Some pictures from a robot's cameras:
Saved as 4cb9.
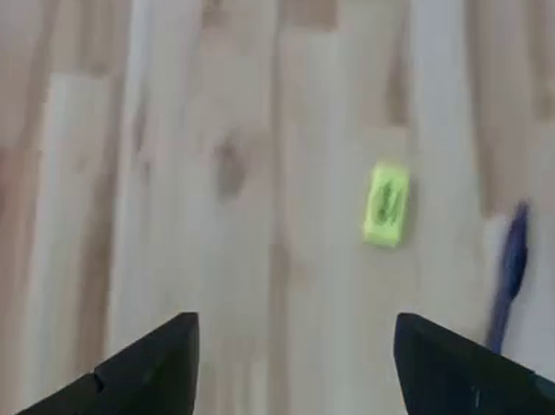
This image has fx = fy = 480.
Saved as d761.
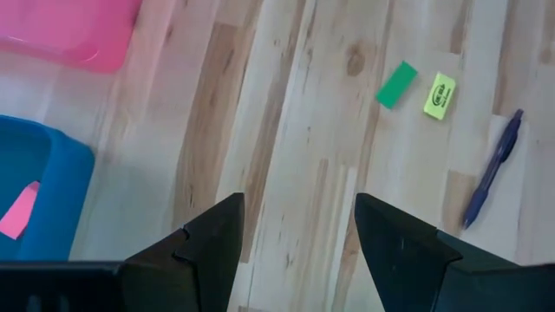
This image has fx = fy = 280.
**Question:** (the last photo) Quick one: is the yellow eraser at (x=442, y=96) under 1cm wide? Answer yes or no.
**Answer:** No

